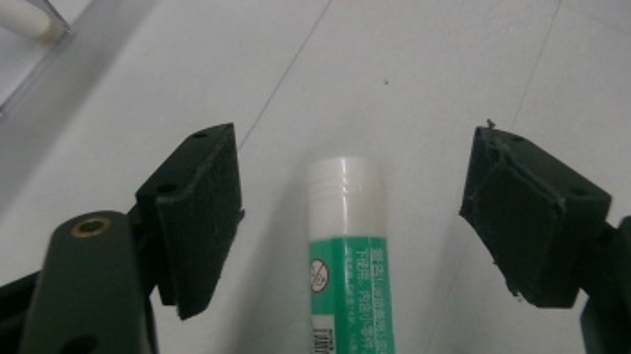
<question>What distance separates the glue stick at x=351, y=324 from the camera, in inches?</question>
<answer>4.3</answer>
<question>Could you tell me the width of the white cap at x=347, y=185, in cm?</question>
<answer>2.4</answer>
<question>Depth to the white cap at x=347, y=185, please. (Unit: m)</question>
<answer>0.123</answer>
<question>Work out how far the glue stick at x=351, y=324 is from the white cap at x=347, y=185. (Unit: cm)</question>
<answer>4.1</answer>
